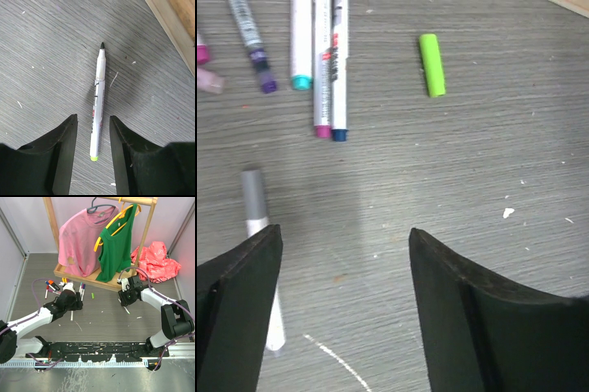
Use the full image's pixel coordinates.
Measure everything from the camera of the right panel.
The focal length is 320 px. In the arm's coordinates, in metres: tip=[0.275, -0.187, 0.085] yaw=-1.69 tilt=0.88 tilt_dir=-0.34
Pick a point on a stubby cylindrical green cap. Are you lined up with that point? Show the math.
Stubby cylindrical green cap: pixel (433, 64)
Spot straight below the gripper: (317, 218)
Gap right in the picture ~ 0.077 m
Gap up in the picture ~ 0.107 m
Picture right, in the arm's axes = (cos(yaw), sin(yaw)) = (cos(-1.69), sin(-1.69)) = (-0.119, -0.993)
Picture up, in the arm's axes = (-sin(yaw), cos(yaw)) = (0.993, -0.119)
Move = gap right * picture right + gap up * picture up = 0.077 * (-0.119, -0.993) + 0.107 * (0.993, -0.119) = (0.097, -0.089) m
New position = tip + move = (0.275, -0.187) + (0.097, -0.089) = (0.372, -0.276) m
Distance to move = sqrt(0.097**2 + (-0.089)**2) = 0.132 m
Lined up (within 0.02 m)? 0.132 >= 0.02, so no
